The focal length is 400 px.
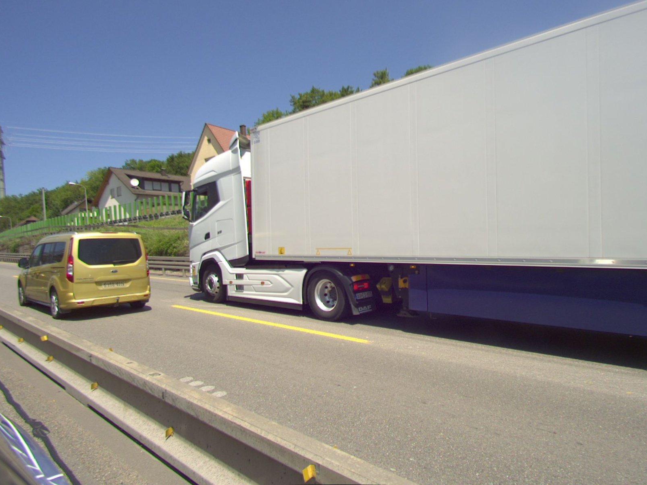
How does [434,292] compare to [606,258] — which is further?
[434,292]

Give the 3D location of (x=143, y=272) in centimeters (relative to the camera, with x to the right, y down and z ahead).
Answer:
(-337, 55, 773)

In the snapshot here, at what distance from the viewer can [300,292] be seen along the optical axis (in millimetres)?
7995

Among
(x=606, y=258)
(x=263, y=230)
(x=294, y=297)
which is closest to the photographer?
(x=606, y=258)

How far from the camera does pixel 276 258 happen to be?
8.62m

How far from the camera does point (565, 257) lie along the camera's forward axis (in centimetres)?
474

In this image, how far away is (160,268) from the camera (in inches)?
314

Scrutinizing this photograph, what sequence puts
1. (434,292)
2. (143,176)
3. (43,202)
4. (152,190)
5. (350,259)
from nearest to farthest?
(434,292) < (350,259) < (152,190) < (143,176) < (43,202)

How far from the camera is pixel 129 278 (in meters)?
7.55

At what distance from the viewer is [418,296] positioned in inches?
254

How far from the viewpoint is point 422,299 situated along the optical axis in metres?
6.61

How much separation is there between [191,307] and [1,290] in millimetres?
10430

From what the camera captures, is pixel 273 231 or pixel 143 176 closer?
pixel 273 231

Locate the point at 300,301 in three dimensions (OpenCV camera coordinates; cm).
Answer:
(-45, 113, 798)

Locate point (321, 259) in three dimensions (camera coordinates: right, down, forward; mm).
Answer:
(-28, 323, 7771)

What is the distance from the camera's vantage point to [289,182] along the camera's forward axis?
8861mm

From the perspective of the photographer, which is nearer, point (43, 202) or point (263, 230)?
point (263, 230)

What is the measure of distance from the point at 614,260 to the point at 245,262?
23.1ft

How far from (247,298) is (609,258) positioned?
7.00 metres

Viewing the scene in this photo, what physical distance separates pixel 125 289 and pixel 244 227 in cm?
281

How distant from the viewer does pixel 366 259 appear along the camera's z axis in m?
6.80

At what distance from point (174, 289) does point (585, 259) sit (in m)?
7.07

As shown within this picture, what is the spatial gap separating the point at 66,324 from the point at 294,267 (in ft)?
15.0
